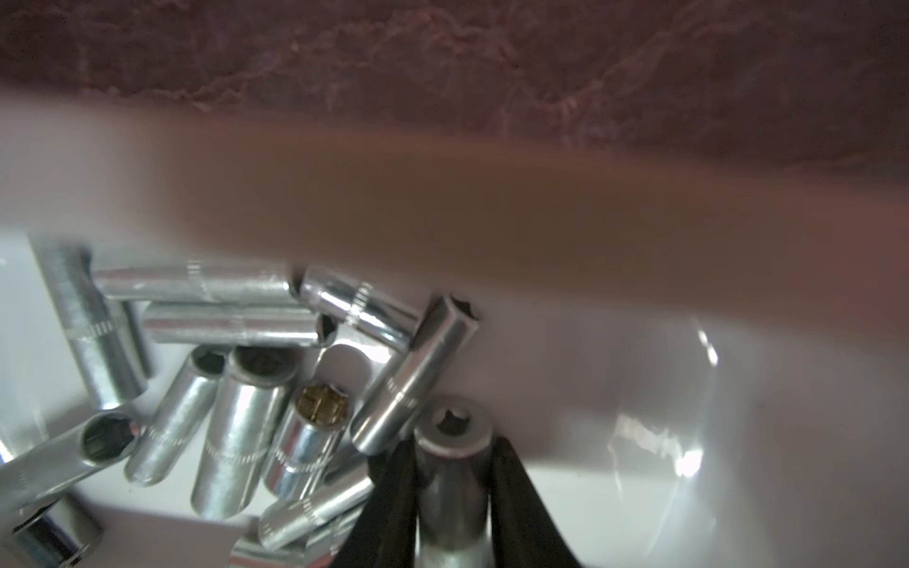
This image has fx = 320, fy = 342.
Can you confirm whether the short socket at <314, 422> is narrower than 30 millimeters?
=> Yes
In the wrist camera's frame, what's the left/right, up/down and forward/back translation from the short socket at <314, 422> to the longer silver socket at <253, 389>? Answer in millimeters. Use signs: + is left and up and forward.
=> [11, 12, -10]
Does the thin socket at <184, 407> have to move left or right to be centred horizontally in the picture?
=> right
